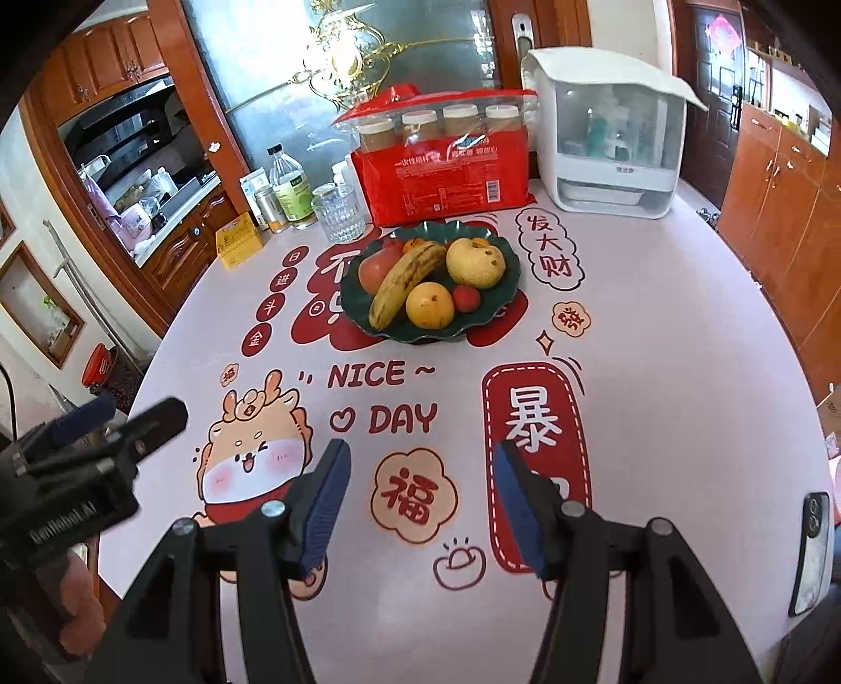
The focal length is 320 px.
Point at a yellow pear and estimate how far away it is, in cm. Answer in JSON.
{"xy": [474, 262], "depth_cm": 35.6}
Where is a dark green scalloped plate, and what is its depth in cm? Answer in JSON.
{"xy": [363, 321], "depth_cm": 38.0}
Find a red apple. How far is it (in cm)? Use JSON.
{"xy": [380, 269], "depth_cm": 38.2}
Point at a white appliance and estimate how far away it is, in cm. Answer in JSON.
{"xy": [613, 153], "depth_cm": 36.5}
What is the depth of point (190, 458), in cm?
33.9
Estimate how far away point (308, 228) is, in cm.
61.1
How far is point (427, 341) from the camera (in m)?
0.373
